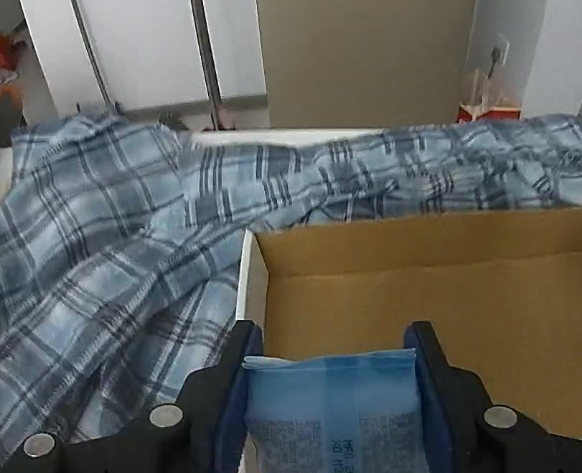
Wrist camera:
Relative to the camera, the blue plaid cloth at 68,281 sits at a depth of twenty-five centimetres.
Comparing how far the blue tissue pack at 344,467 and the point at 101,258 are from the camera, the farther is the point at 101,258.
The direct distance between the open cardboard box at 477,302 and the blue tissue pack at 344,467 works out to eighteen centimetres.
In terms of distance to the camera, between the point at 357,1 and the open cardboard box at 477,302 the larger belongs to the point at 357,1.
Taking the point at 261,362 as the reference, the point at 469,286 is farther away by fourteen centimetres.
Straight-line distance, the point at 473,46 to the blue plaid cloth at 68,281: one hundred sixty-two centimetres.
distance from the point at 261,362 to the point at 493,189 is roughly twenty-five centimetres
